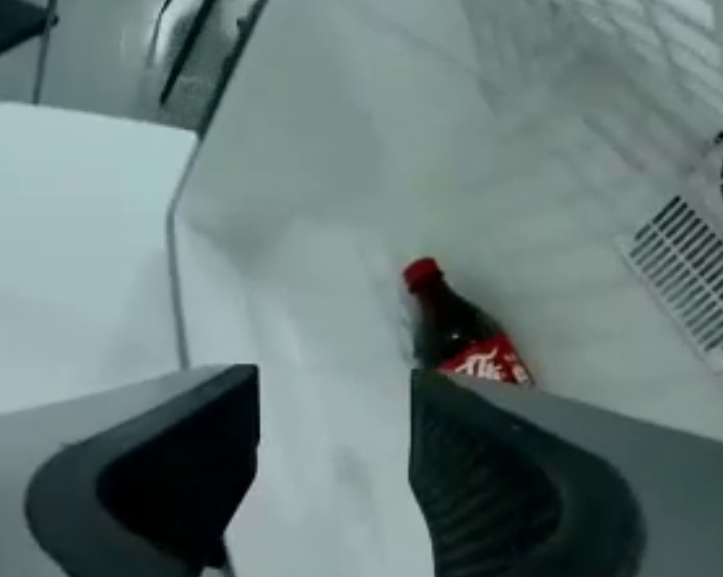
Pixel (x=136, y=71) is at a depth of 1.69 metres.
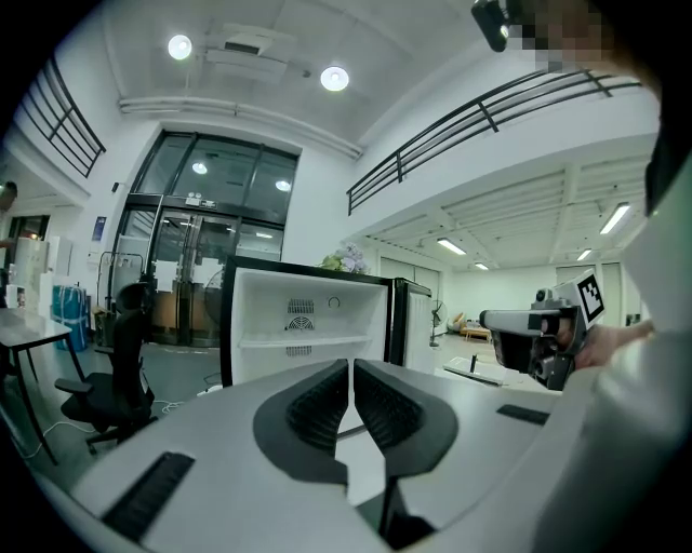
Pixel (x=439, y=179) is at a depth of 1.67 metres.
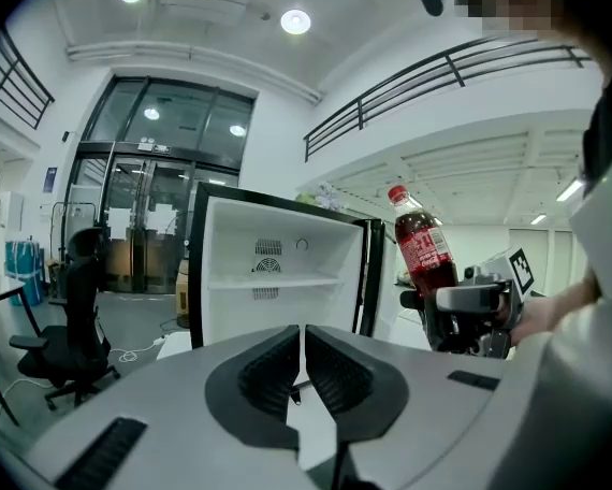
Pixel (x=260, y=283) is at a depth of 0.34 metres.
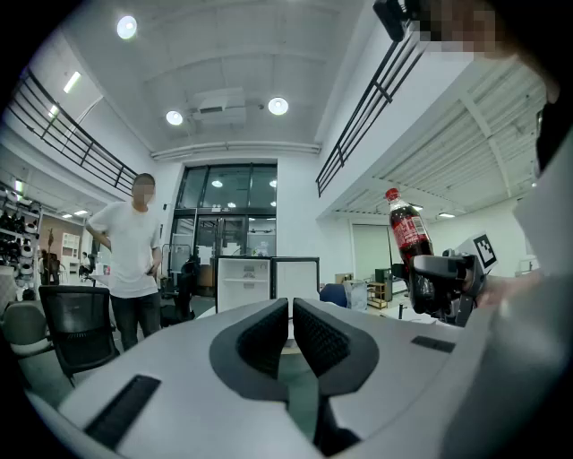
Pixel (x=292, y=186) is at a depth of 4.06 metres.
